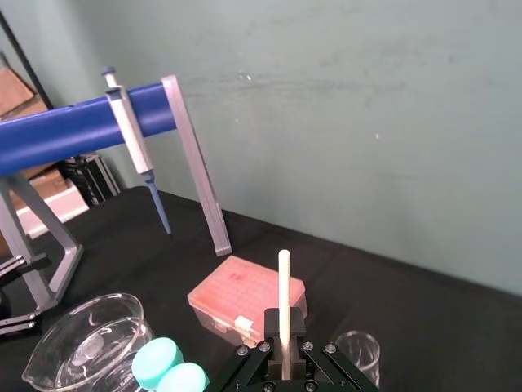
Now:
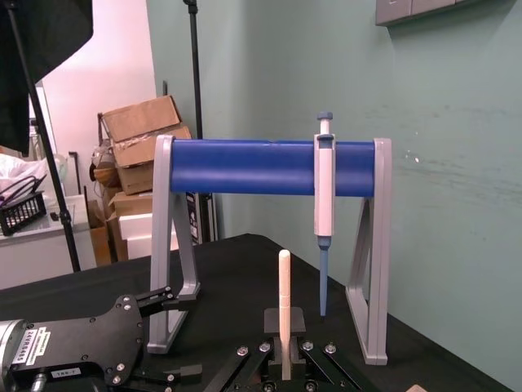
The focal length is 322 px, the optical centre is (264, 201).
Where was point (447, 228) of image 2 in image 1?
[287, 130]
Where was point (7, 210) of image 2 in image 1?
out of view
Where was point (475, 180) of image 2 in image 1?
[292, 84]
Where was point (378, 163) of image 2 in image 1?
[170, 99]
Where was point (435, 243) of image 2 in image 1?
[284, 145]
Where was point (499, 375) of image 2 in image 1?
[350, 229]
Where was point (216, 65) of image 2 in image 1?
[46, 20]
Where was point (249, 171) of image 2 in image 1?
[63, 138]
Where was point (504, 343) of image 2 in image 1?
[346, 205]
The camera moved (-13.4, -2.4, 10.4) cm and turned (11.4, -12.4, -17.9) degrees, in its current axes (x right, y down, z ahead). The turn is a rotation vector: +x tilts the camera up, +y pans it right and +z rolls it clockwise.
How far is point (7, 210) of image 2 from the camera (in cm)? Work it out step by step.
Same point in image 1: out of view, so can't triangulate
Estimated depth ≈ 96.5 cm
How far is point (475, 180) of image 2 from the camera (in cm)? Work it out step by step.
Same point in image 1: (292, 84)
Lens distortion: small
With the camera's turn undone = (292, 84) rotated by (-11.4, 12.4, 17.9) degrees = (386, 172)
Parallax in x = 386 − 475 = -89 px
Pixels from centre = 386 − 264 = 122 px
Depth = (focal length × move right − pixels from centre × move ahead) ÷ parallax = (322 × (-13.4) − 122 × 10.4) ÷ (-89) = (-4314.8 − 1268.8) ÷ (-89) = -5583.6 ÷ (-89) = 62.7 cm
